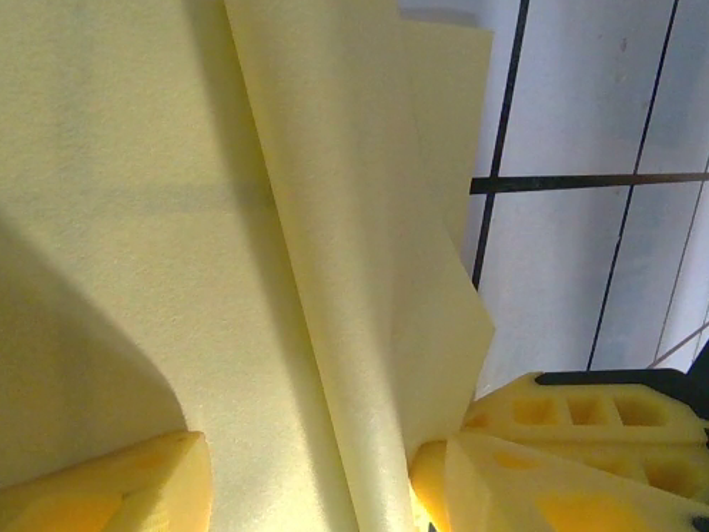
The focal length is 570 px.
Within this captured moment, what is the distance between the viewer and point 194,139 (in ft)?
0.252

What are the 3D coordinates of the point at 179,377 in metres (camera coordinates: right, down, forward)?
(-0.027, 0.017, 0.086)

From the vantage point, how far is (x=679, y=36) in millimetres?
206

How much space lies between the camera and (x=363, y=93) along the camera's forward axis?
3.37 inches

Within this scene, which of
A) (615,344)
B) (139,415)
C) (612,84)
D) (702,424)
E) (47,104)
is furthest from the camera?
(615,344)

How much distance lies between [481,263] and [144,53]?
0.328 ft

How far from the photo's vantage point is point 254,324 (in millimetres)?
95

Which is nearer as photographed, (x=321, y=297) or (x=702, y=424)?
(x=321, y=297)

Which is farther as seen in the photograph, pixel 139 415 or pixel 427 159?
pixel 427 159

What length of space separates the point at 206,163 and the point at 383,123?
0.030 m

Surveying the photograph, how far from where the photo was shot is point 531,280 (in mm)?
170

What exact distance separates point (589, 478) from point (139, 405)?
0.063 metres

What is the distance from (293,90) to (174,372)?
0.046 m

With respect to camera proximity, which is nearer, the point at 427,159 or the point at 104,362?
the point at 104,362

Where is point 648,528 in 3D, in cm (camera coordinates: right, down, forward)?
(3.3, 3.0, 6.6)

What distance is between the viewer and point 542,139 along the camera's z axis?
151mm

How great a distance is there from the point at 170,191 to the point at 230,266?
16 millimetres

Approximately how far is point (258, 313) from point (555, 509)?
0.052 metres

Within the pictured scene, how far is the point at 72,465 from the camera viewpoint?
0.075 meters

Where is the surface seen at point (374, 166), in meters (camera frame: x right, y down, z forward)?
(0.003, -0.016, 0.093)

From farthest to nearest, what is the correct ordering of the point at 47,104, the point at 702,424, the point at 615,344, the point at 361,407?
the point at 615,344 > the point at 702,424 > the point at 361,407 > the point at 47,104

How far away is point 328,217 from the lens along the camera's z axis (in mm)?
88

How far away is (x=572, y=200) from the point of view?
177 mm
